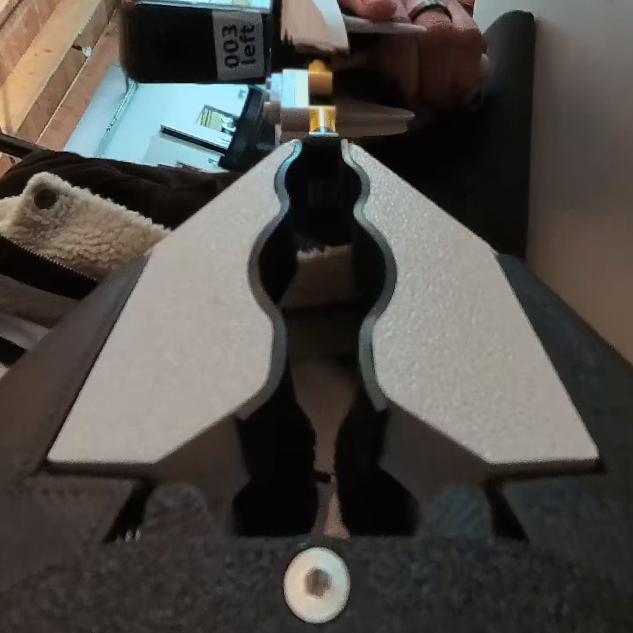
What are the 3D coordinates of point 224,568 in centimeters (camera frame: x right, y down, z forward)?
(-0.8, 2.2, 5.7)

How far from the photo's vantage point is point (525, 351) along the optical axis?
7.9 centimetres

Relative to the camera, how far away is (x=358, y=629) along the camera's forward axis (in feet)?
0.175

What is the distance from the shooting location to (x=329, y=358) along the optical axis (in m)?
0.405

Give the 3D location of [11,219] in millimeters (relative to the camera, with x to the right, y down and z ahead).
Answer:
(-207, -70, 371)

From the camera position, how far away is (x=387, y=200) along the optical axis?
107mm

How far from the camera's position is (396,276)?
91 mm

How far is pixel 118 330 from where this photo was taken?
0.084m

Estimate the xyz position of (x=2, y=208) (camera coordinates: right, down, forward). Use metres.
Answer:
(-0.227, -0.082, 0.393)

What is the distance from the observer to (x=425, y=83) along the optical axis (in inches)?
10.09

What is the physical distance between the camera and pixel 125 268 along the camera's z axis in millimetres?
94

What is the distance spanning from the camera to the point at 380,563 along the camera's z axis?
0.057 meters
